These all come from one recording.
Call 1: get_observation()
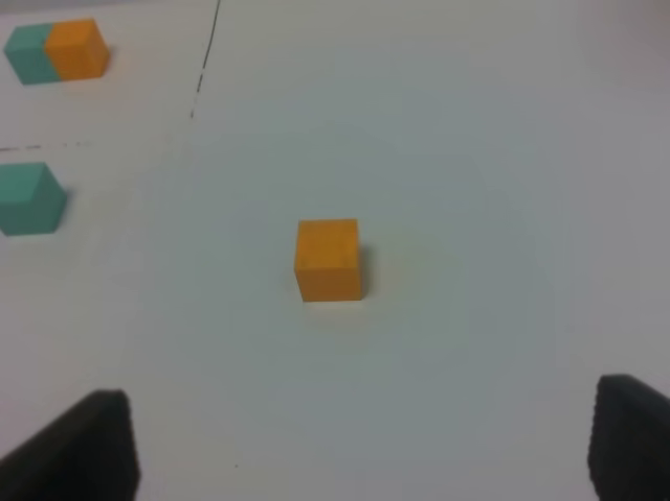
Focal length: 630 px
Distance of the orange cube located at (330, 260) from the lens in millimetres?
404 millimeters.
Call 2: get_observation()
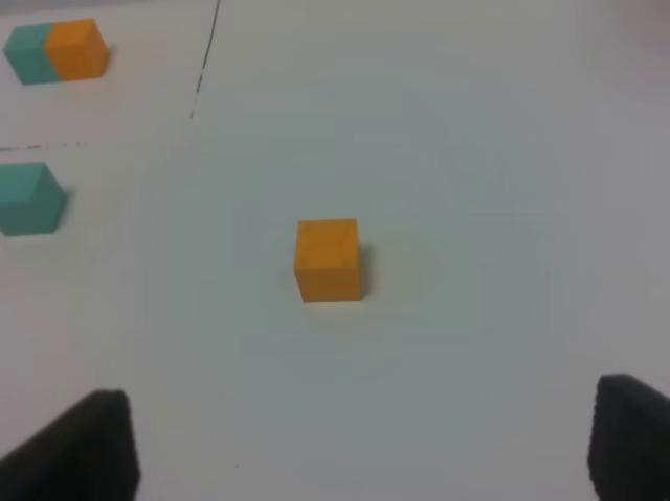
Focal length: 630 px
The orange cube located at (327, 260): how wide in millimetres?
42 millimeters.
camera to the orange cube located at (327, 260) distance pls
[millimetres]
404 millimeters.
